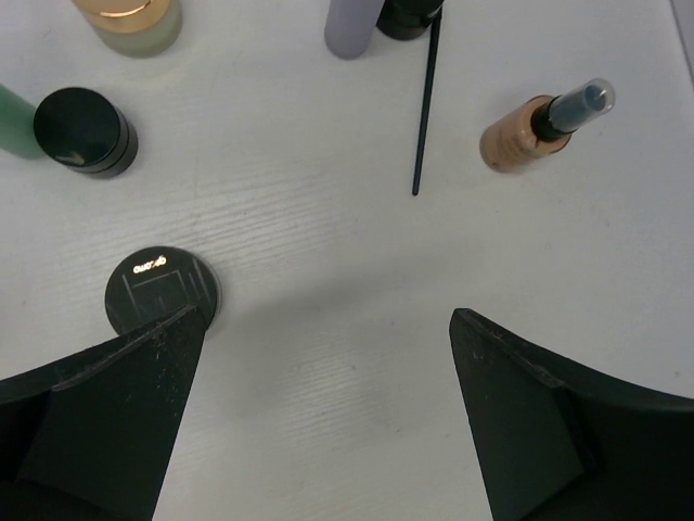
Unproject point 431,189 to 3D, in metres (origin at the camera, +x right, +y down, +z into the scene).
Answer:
(0.061, -0.054, 0.294)

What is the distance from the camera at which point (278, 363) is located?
276 mm

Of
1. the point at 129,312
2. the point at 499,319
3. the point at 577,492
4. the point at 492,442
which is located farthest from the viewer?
the point at 499,319

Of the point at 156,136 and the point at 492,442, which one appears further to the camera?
the point at 156,136

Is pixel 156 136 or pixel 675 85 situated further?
pixel 675 85

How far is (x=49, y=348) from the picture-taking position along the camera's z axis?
0.254 metres

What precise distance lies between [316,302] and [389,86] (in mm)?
156

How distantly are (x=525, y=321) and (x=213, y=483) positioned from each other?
0.783 feet

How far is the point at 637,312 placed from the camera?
12.54 inches

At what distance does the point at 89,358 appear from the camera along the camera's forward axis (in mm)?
94

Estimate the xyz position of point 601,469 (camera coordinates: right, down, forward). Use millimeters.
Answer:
(40, 31, 65)

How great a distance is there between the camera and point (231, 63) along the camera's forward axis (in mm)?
273

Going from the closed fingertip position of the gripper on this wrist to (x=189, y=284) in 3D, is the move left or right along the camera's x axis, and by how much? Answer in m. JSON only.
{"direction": "left", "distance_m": 0.082}

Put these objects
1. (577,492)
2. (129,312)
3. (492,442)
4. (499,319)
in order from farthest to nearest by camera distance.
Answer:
(499,319)
(129,312)
(492,442)
(577,492)

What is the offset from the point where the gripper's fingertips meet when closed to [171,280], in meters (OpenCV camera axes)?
(-0.092, -0.009, 0.091)

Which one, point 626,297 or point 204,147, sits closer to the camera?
point 204,147

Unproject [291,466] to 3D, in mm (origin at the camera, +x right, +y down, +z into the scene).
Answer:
(-34, 130, 277)

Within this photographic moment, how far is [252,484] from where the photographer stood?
0.894 feet

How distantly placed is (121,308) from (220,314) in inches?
2.27

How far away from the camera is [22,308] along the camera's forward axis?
252mm

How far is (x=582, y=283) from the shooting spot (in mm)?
312

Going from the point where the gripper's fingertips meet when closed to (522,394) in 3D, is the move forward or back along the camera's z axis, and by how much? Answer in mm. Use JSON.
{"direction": "back", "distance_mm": 57}

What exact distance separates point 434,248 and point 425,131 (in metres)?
0.080

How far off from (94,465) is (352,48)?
0.267m

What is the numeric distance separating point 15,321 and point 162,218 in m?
0.105

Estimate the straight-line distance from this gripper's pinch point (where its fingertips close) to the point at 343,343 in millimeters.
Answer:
138

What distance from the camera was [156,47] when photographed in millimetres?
258
